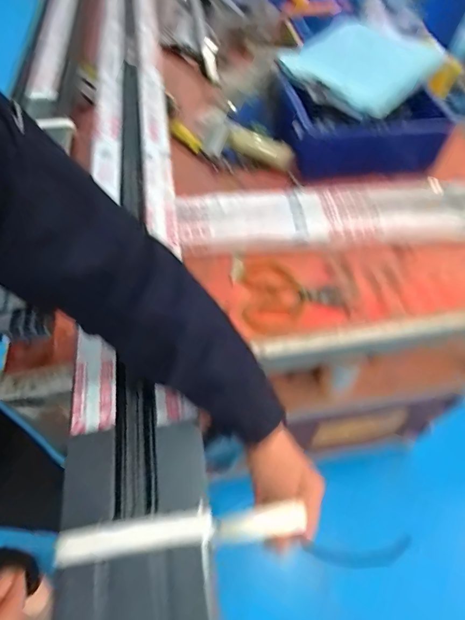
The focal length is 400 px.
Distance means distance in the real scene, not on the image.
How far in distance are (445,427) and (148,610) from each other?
5.498 ft

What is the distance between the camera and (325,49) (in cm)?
104.2

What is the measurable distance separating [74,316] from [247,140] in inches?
22.45

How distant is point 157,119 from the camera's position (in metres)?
0.761

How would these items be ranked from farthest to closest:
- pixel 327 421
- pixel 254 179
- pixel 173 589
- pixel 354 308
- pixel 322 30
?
1. pixel 322 30
2. pixel 327 421
3. pixel 254 179
4. pixel 354 308
5. pixel 173 589

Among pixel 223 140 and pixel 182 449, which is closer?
pixel 182 449

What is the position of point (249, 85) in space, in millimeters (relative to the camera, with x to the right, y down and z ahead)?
(40, -515, 913)

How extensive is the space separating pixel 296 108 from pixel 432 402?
71.3 cm

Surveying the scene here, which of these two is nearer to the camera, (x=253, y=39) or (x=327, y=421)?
(x=327, y=421)

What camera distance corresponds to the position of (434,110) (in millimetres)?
728

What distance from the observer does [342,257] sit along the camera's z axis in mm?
643

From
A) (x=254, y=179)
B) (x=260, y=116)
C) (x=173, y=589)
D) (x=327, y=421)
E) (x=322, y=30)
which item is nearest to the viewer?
(x=173, y=589)

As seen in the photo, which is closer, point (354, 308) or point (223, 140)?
point (354, 308)

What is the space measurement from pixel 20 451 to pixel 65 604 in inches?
14.62

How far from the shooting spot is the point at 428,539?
161.0cm

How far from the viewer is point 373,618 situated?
1.600 metres

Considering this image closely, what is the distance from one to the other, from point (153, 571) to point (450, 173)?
0.886 m

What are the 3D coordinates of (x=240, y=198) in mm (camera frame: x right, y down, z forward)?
(13, -188, 675)

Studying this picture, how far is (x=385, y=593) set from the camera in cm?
158.4

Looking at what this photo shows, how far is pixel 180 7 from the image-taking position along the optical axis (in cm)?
119.0

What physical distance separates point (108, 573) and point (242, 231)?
480 millimetres

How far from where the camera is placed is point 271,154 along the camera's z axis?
2.543 ft

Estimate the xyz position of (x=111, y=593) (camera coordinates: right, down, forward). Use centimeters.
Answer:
(-10.0, 23.5, 33.0)
